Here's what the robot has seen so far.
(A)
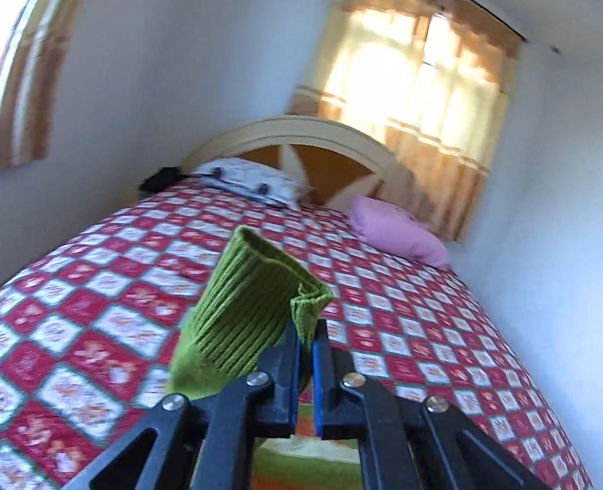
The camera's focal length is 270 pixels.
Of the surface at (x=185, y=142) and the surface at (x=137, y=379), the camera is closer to the surface at (x=137, y=379).
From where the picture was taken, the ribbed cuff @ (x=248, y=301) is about 0.11 m away.
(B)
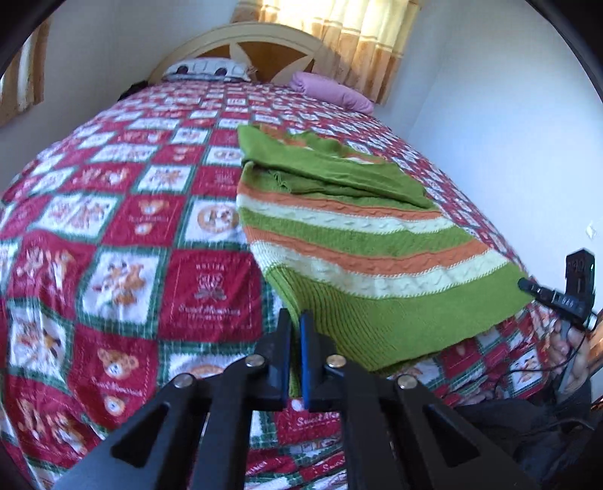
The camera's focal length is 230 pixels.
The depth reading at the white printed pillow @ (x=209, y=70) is 1.06 m.
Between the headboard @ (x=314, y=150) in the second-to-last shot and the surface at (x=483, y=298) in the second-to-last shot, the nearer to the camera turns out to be the headboard @ (x=314, y=150) in the second-to-last shot.
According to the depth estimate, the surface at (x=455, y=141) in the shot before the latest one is 1.53 m from the camera.
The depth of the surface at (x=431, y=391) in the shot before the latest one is 0.49 m.
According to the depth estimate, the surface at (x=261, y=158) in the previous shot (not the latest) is 1.68 m from the camera.
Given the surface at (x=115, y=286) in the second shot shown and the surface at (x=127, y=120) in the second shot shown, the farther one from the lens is the surface at (x=127, y=120) in the second shot shown.
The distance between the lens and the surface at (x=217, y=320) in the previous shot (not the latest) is 0.11 m.
